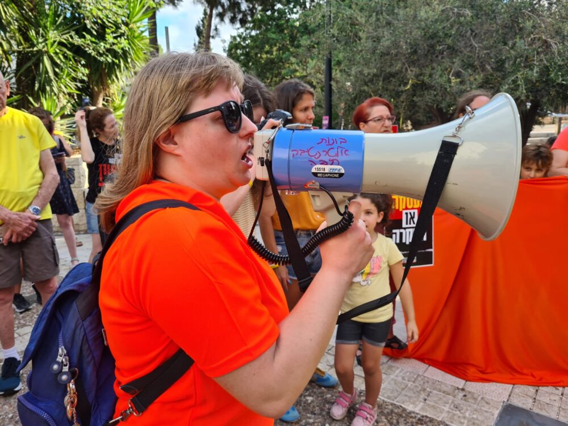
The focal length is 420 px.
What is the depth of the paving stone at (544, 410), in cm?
270.3
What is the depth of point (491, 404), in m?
2.766
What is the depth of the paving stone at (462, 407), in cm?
274.4
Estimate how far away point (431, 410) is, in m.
2.713
